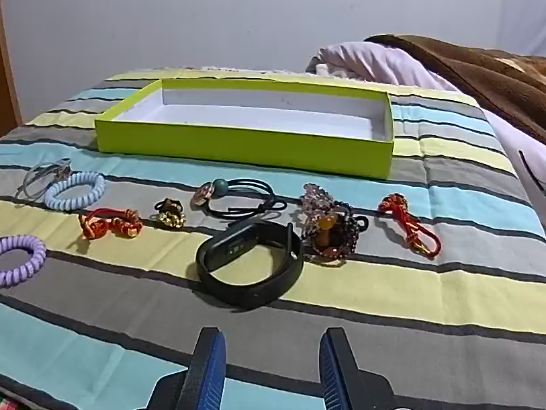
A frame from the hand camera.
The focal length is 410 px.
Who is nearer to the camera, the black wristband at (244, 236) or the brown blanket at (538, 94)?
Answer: the black wristband
